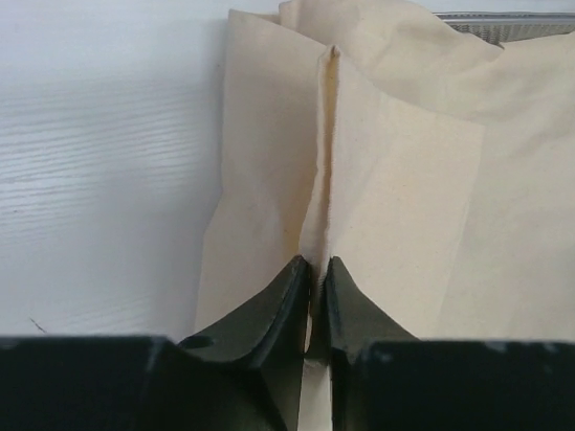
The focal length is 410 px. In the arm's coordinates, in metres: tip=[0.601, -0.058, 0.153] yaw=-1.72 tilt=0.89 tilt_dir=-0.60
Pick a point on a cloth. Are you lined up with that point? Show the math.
Cloth: at (424, 200)
Spot straight below the gripper: (262, 237)
Gap right in the image ≈ 0.092 m
Gap up in the image ≈ 0.017 m
Image right, in the arm's axes = (cos(yaw), sin(yaw)) = (cos(-1.72), sin(-1.72)) = (-0.149, -0.989)
Image up, in the arm's axes = (-sin(yaw), cos(yaw)) = (0.989, -0.149)
Move = gap right · image right + gap up · image up = 0.092 · (-0.149, -0.989) + 0.017 · (0.989, -0.149) = (0.003, -0.094) m
Target = tip + move = (0.601, -0.058) + (0.003, -0.094) = (0.604, -0.152) m
Length of the move = √(0.003² + (-0.094)²) = 0.094 m
Lined up (within 0.02 m)? 0.094 ≥ 0.02, so no
